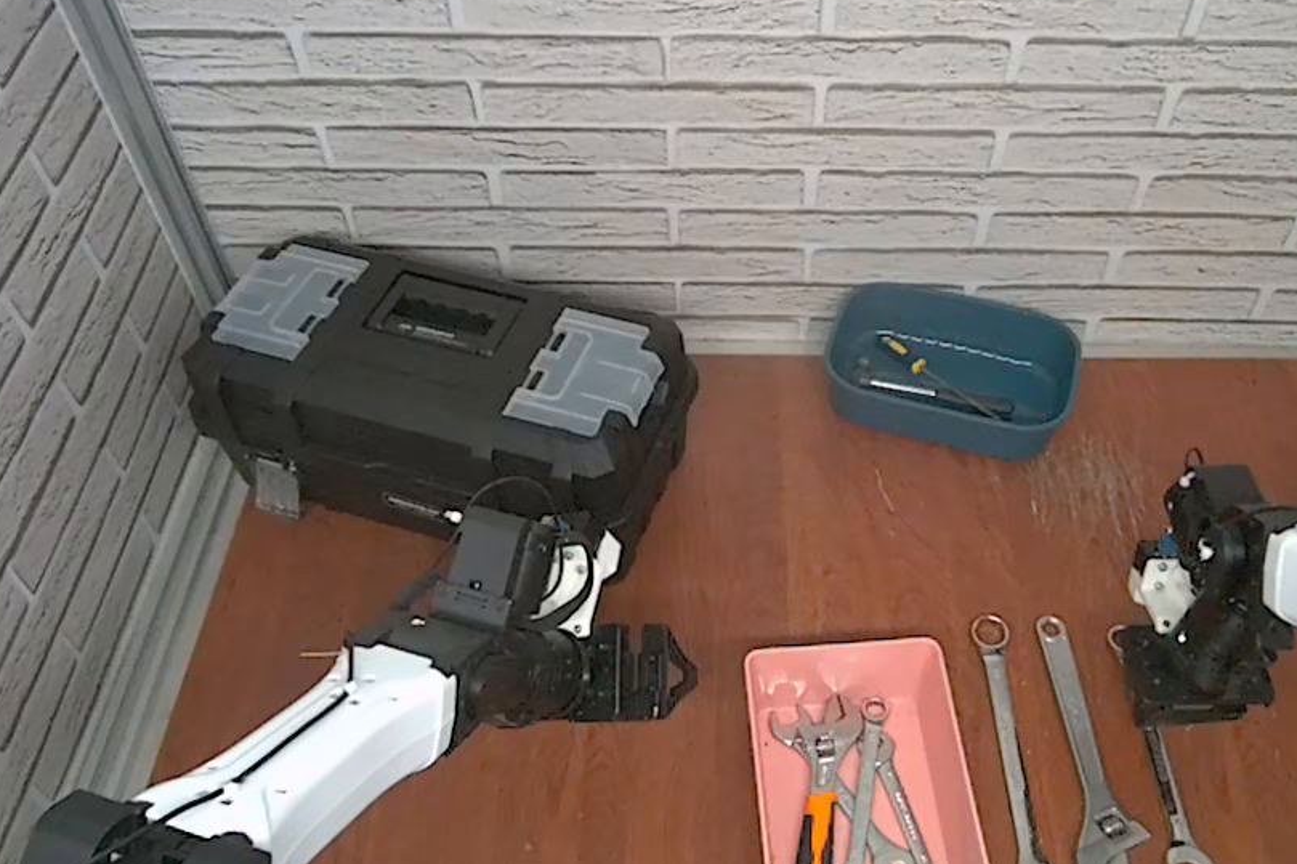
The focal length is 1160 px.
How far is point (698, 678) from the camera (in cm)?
87.0
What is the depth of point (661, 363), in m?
0.983
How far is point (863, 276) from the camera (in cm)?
120.1
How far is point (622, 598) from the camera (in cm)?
104.3
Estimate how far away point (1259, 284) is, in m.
1.192
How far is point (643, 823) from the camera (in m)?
0.911
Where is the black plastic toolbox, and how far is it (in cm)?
(499, 401), 94.2 cm
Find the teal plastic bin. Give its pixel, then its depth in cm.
(957, 369), 121.0 cm
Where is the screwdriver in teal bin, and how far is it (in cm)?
(922, 366), 120.3 cm
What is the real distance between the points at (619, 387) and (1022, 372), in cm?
45.6
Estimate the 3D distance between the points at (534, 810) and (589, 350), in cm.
37.7
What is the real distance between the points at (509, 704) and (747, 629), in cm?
36.2
